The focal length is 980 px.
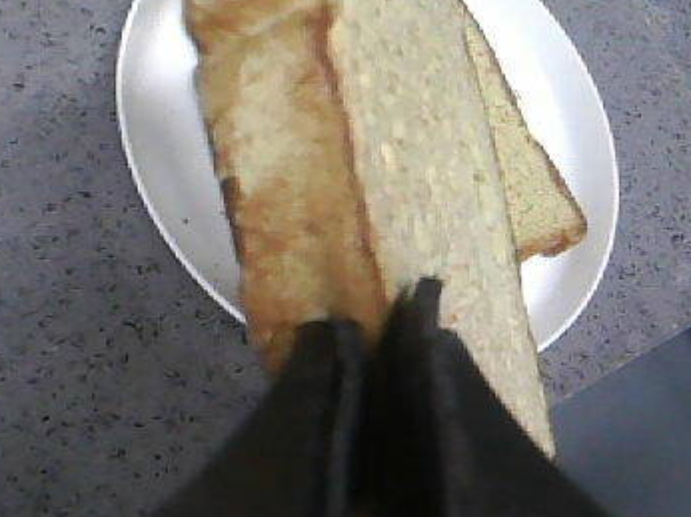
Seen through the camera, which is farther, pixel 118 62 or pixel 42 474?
pixel 118 62

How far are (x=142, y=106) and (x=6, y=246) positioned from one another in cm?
5.9

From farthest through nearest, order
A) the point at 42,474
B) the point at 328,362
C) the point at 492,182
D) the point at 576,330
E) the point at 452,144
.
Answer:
the point at 576,330, the point at 42,474, the point at 492,182, the point at 452,144, the point at 328,362

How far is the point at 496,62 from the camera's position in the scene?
13.89 inches

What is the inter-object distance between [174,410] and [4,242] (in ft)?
0.225

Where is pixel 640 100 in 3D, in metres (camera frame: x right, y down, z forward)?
(0.125, -0.067, 0.407)

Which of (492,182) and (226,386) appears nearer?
(492,182)

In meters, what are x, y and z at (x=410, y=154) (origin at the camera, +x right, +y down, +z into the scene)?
(0.009, -0.015, 0.139)

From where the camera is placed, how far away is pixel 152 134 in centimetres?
30.7

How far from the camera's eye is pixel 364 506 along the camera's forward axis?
0.385ft

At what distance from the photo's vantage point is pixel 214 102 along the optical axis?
0.120 metres

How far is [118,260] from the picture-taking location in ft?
0.978

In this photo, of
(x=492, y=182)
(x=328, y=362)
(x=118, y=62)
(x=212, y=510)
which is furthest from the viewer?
(x=118, y=62)

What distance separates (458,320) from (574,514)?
0.224 ft

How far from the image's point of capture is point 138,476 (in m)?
0.280

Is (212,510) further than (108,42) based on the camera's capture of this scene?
No

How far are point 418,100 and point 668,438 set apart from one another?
52.93 inches

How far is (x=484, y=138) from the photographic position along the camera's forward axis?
19.0 centimetres

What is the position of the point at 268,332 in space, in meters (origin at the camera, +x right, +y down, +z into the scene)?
(-0.009, 0.009, 0.121)

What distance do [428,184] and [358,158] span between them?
3.1 centimetres

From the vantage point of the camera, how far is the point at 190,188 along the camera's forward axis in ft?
1.020

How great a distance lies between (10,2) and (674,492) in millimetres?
1253

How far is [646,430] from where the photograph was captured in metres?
1.377
